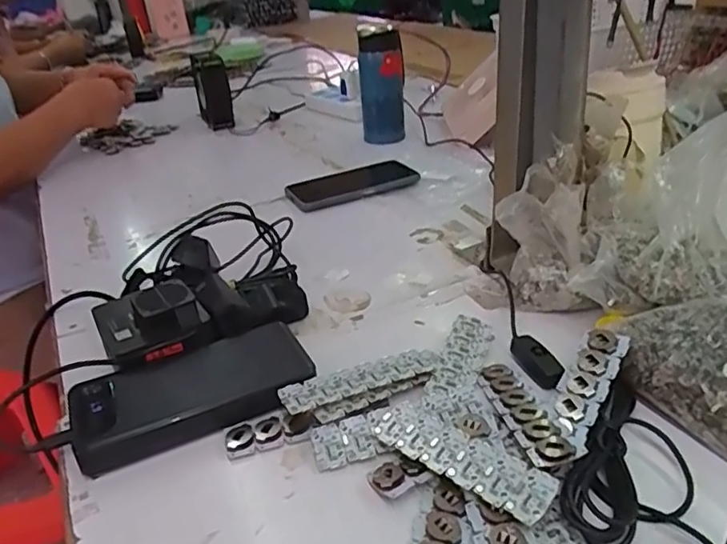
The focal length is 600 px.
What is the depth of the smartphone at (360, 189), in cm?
73.6
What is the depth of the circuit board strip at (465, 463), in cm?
33.3
